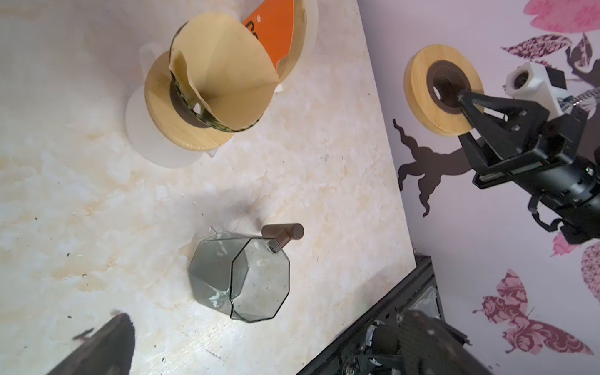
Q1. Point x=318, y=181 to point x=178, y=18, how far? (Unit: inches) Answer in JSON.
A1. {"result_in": 13.2}

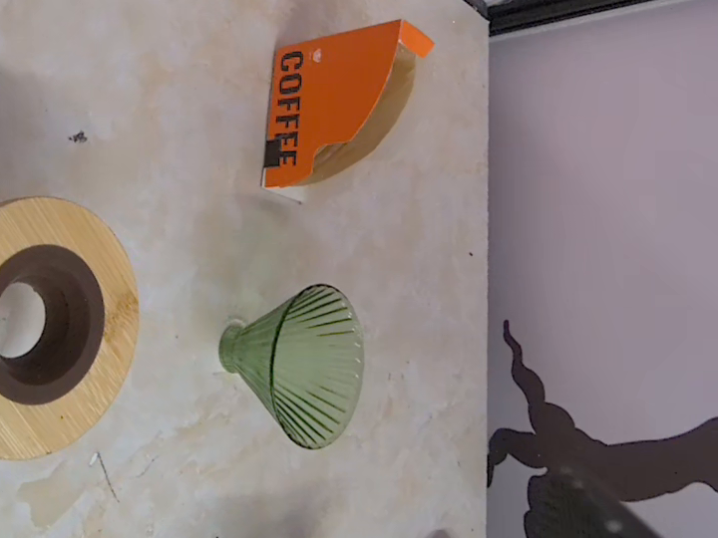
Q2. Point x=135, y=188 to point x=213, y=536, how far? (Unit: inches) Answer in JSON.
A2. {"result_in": 9.1}

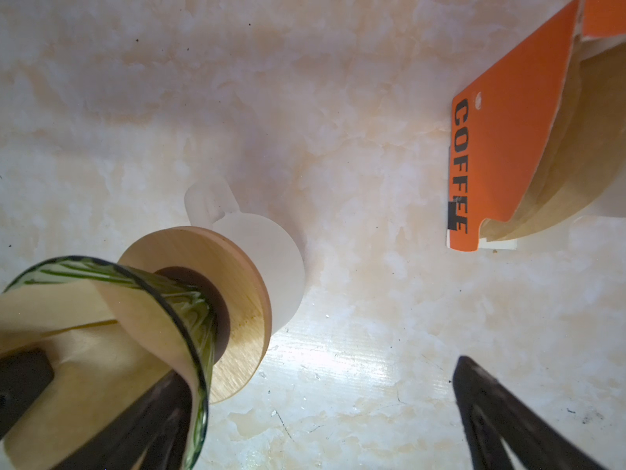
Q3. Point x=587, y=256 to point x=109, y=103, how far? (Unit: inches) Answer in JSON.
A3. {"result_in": 17.0}

